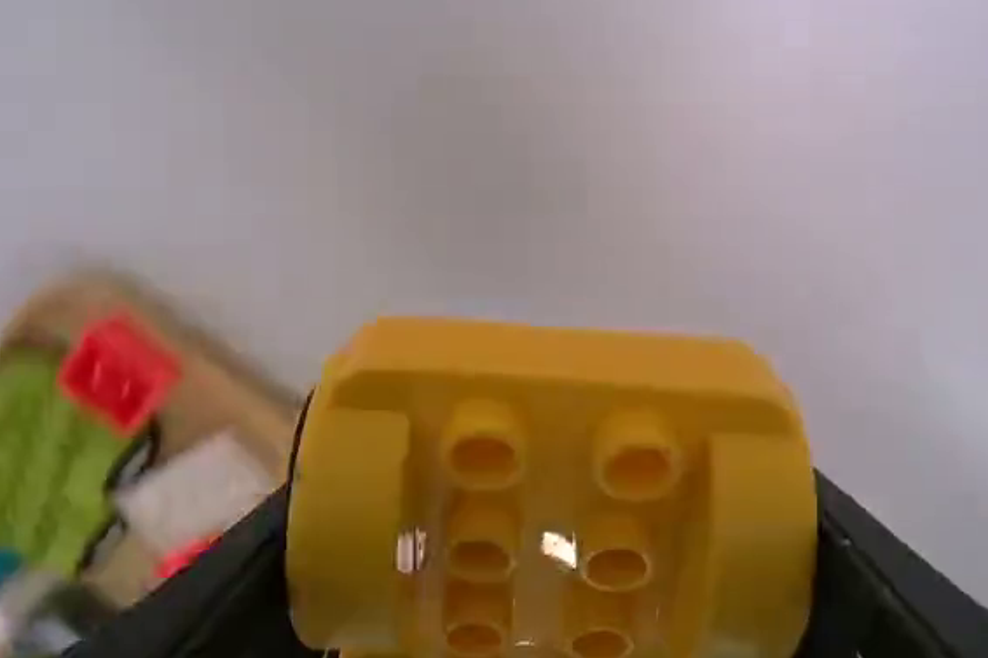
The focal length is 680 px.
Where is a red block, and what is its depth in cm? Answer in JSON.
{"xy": [121, 370], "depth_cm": 24.0}
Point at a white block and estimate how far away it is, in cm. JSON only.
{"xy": [201, 494], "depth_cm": 26.8}
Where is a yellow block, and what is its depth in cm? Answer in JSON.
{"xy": [548, 524], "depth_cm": 7.4}
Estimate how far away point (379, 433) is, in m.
0.068
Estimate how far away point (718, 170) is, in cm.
20.8
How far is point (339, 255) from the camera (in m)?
0.237
